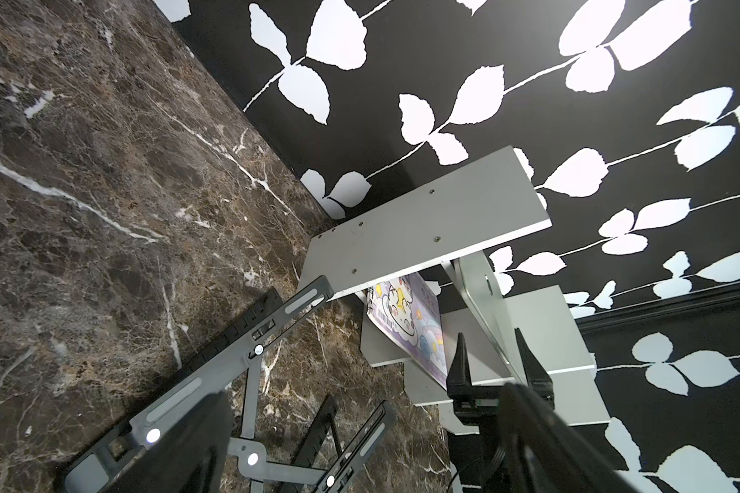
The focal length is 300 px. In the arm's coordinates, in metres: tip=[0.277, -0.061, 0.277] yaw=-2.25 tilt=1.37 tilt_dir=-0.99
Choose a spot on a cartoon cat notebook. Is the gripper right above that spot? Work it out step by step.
Cartoon cat notebook: pixel (401, 299)
Going straight down, the gripper lands at: (32, 468)
Gap right in the image ≈ 0.328 m
Gap up in the image ≈ 0.238 m
Image right, in the arm's axes = (cos(yaw), sin(yaw)) = (cos(-2.25), sin(-2.25)) = (-0.628, -0.778)
Image up, in the arm's axes = (-sin(yaw), cos(yaw)) = (0.778, -0.628)
Move = gap right · image right + gap up · image up = 0.328 · (-0.628, -0.778) + 0.238 · (0.778, -0.628) = (-0.021, -0.405) m
Target = tip + move = (0.277, -0.061) + (-0.021, -0.405) = (0.256, -0.466) m
Length of the move = √((-0.021)² + (-0.405)²) = 0.406 m
Lined up (within 0.02 m)? 0.406 ≥ 0.02, so no
